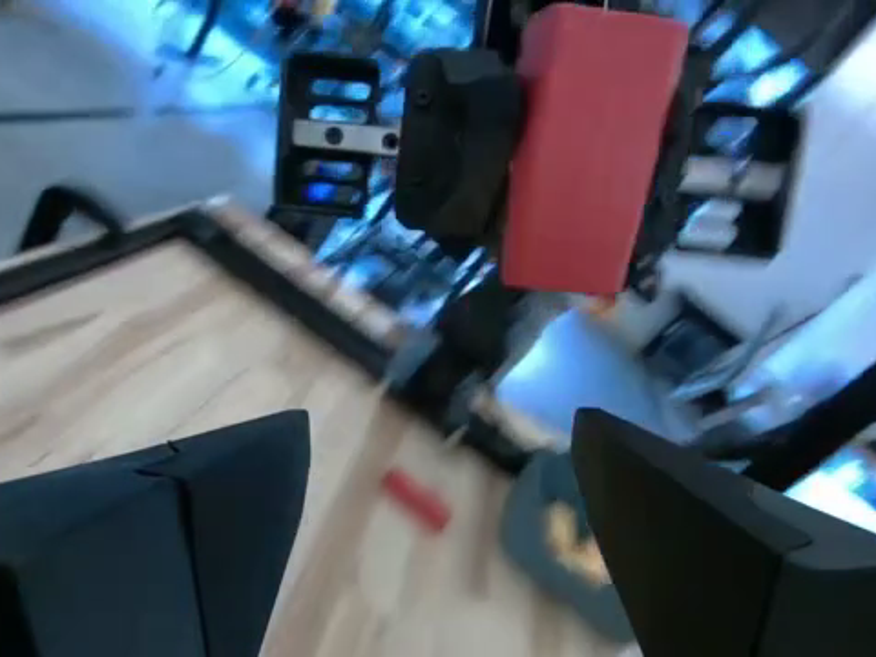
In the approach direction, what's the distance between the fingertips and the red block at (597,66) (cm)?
6.6cm
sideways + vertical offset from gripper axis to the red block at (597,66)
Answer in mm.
42mm to the right, 68mm up
